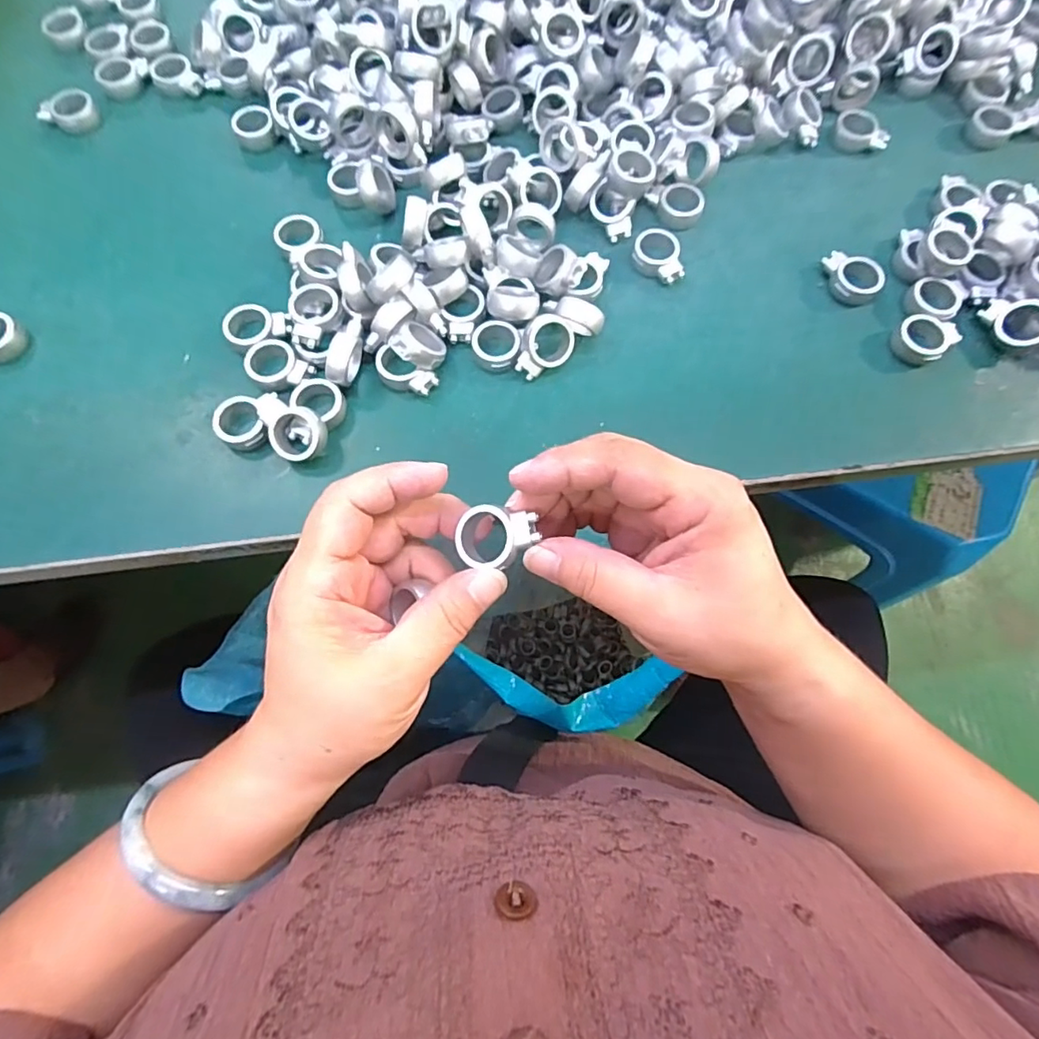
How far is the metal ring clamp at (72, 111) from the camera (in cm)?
34.0
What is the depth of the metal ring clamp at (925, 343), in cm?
29.3
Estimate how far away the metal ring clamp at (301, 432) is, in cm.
26.8
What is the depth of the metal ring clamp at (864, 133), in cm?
34.1
